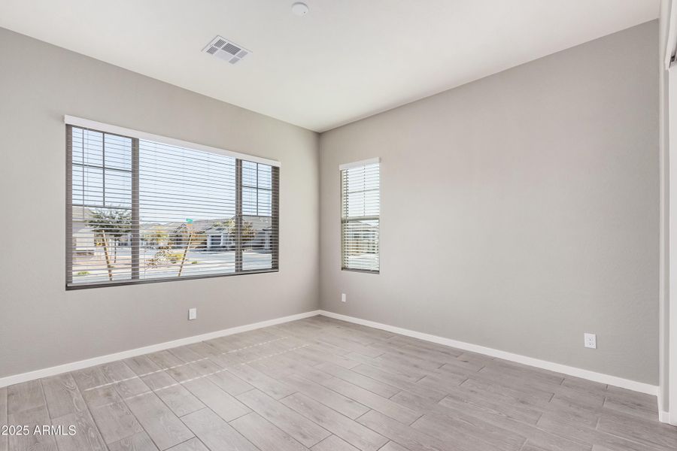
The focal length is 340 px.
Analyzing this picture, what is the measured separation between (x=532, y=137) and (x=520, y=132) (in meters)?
0.12

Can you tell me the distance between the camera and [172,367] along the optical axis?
3.02m

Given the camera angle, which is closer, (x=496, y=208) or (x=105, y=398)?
(x=105, y=398)

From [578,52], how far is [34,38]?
14.8 ft

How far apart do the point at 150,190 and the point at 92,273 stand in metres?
0.93

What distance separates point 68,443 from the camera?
1929 millimetres

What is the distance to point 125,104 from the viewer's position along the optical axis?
3270 mm

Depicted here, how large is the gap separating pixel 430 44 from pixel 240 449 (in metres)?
3.19

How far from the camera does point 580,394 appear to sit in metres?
2.52

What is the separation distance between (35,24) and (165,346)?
296cm

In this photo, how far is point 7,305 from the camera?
8.66ft

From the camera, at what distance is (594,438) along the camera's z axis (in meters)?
1.97

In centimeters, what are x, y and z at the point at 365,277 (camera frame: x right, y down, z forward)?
(36, 69, 450)

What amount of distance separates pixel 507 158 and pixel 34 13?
3998mm

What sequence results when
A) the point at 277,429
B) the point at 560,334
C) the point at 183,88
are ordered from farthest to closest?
the point at 183,88
the point at 560,334
the point at 277,429

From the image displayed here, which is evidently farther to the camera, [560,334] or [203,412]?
[560,334]

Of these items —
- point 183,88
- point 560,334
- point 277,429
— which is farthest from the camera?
point 183,88

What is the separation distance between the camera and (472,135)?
11.5ft

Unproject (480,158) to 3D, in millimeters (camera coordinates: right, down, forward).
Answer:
(1438, -675, 3445)

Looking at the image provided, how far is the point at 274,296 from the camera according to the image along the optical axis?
4.52m

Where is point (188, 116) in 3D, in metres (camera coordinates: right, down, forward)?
(-1.64, -1.19, 3.72)

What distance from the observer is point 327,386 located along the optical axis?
8.70 feet

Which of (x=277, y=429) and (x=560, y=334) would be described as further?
(x=560, y=334)
